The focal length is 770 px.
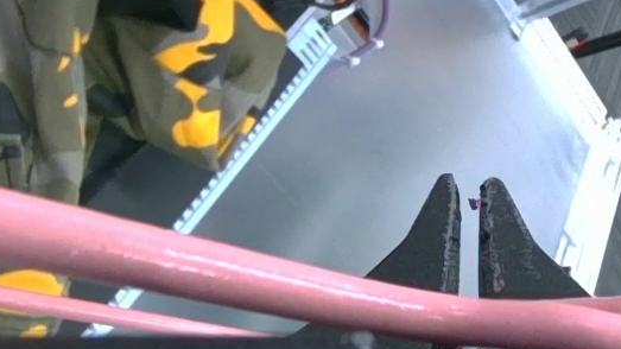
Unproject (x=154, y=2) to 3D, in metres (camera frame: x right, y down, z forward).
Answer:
(-0.086, -0.098, 0.456)

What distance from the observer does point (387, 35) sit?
30.99 inches

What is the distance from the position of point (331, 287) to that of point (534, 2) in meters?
0.949

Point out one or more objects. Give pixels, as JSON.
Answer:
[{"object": "pink hanger", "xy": [62, 228]}]

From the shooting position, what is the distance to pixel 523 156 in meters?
0.900

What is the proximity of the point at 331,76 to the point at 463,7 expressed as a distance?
251 mm

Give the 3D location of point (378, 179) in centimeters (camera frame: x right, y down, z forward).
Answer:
(6.5, 0.5, 73.3)

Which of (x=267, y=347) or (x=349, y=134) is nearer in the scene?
(x=267, y=347)

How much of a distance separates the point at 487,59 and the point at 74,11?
1.916 ft

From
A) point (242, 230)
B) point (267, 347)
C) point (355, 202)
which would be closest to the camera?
point (267, 347)

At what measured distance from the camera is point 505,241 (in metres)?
0.106

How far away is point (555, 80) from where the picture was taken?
3.255 feet

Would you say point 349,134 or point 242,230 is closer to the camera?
point 242,230

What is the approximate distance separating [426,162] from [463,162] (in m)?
0.060

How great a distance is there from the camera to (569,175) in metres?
0.963

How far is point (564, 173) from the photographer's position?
3.129 feet

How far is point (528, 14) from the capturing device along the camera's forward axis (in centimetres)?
95.9

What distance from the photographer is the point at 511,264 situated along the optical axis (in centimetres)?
9.8
